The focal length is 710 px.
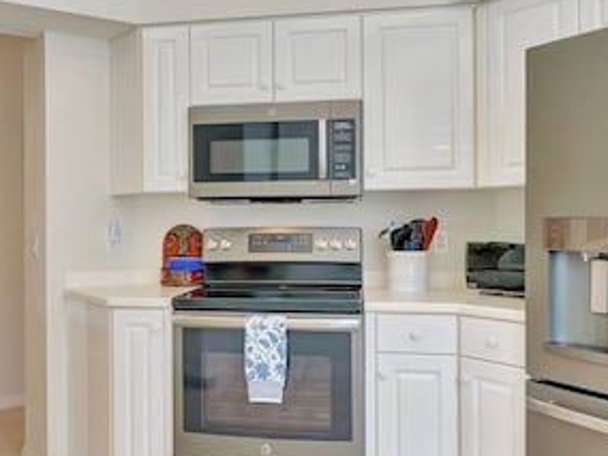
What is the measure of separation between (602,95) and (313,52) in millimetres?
1402

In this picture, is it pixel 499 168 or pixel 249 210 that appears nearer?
pixel 499 168

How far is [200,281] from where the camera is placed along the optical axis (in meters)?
3.48

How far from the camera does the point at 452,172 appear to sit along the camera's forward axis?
10.3ft

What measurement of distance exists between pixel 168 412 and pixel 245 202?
112 cm

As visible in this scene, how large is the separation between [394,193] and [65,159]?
1610mm

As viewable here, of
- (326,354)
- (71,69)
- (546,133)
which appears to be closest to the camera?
(546,133)

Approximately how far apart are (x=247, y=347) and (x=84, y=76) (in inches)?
63.7

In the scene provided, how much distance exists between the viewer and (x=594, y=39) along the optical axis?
2200mm

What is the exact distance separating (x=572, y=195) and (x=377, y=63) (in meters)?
1.22

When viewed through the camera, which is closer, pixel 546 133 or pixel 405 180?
pixel 546 133

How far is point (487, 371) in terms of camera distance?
2.71m

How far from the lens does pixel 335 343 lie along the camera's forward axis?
2.84 meters

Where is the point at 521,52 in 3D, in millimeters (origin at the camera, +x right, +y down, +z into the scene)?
(849, -697, 2930)

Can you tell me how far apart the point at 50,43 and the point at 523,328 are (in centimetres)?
245

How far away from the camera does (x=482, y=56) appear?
3.08m

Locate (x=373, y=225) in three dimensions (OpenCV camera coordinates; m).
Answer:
(0.33, -0.01, 3.54)

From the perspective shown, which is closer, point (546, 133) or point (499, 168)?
point (546, 133)

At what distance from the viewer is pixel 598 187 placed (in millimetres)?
2188

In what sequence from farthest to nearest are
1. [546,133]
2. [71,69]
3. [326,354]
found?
[71,69] → [326,354] → [546,133]

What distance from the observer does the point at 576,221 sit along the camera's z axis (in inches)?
88.3

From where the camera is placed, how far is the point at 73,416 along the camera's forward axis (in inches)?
131

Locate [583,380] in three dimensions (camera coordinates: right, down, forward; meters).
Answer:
(0.82, 0.45, 2.24)
